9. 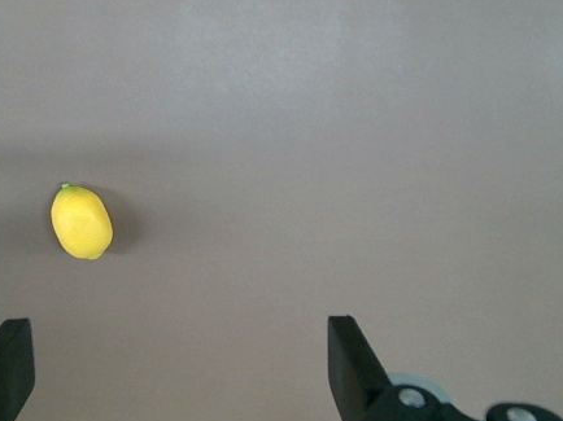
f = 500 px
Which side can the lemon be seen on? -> Left
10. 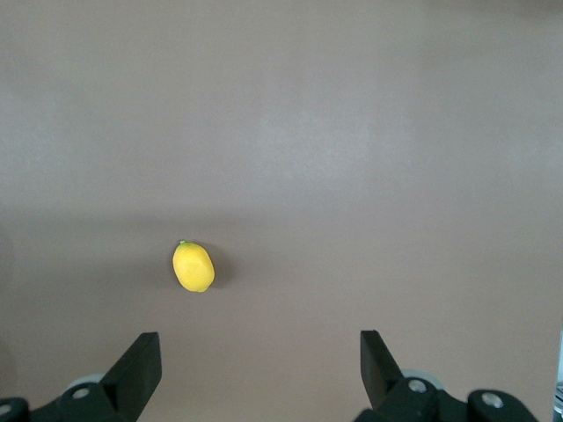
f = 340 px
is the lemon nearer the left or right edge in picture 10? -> Left
